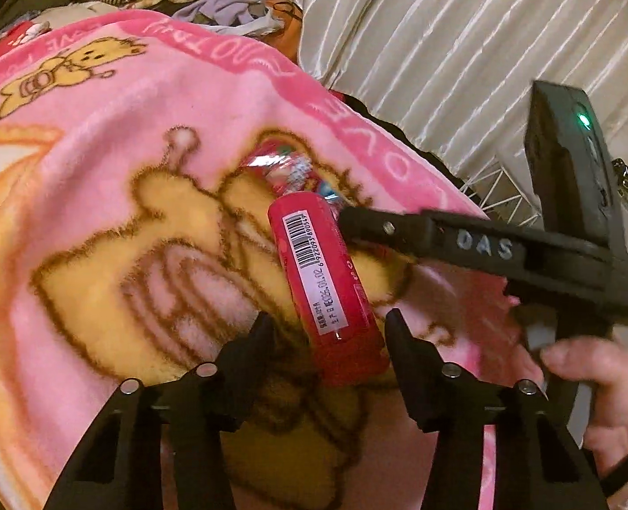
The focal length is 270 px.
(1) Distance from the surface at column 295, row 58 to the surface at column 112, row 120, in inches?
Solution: My estimate is 48.1 in.
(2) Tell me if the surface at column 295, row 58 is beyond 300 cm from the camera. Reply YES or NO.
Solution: NO
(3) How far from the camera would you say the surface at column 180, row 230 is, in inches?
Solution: 4.8 in from the camera.
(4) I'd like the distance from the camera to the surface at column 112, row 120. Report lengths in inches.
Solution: The surface at column 112, row 120 sits about 4.8 in away.
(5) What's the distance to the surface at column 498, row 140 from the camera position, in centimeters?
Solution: The depth is 97.1 cm.
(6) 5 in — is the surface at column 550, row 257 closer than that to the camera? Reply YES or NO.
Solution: YES
